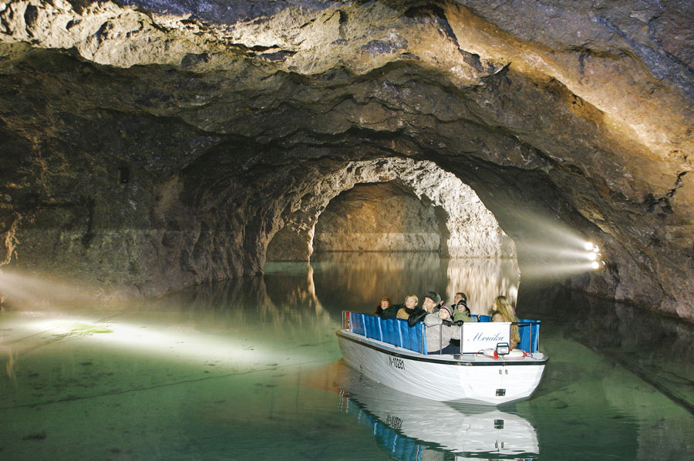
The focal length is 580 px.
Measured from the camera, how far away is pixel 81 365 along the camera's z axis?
26.7 ft

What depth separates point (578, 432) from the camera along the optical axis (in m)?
5.68

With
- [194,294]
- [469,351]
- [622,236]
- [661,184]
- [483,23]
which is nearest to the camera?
[469,351]

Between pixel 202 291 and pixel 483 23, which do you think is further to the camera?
pixel 202 291

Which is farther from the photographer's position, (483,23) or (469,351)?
(483,23)

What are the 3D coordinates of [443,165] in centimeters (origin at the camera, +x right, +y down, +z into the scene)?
(311, -210, 1858)

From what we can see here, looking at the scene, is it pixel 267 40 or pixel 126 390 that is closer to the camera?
pixel 126 390

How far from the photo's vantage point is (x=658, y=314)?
43.2ft

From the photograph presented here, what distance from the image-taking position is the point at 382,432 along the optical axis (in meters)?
5.66

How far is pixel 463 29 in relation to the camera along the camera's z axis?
8586mm

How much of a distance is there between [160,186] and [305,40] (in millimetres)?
7571

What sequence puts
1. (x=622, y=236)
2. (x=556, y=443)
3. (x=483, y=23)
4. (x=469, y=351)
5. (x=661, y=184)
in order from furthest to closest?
(x=622, y=236), (x=661, y=184), (x=483, y=23), (x=469, y=351), (x=556, y=443)

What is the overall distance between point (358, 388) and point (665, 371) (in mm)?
4475

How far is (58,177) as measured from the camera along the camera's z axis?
13.6 meters

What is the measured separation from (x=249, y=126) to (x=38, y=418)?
893 centimetres

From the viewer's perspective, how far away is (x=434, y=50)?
9531 millimetres

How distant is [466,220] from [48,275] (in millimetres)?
26620

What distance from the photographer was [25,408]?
247 inches

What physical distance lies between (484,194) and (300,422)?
15.3m

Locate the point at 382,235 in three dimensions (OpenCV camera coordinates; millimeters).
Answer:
(2542, 355, 40938)

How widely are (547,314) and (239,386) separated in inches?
346

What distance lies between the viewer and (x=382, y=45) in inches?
368

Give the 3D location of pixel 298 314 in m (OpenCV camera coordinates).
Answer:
(-1.10, 1.93, 13.23)
